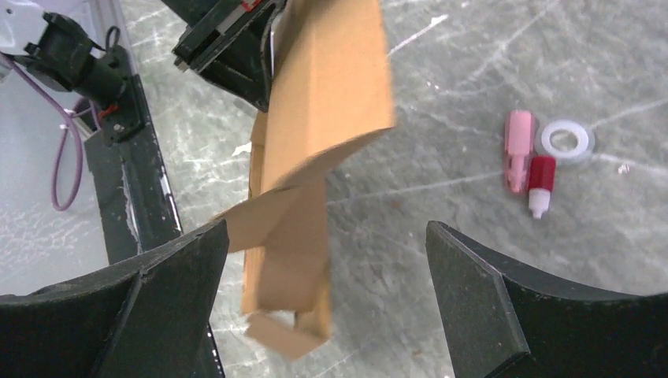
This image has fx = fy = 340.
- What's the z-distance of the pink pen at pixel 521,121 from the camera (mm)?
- Roughly 340 millimetres from the viewpoint.
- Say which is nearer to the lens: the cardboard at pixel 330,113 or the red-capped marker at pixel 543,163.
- It's the cardboard.
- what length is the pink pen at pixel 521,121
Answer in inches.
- Maybe 3.4 inches.
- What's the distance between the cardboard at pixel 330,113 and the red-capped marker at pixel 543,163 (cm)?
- My estimate is 25.2 centimetres.
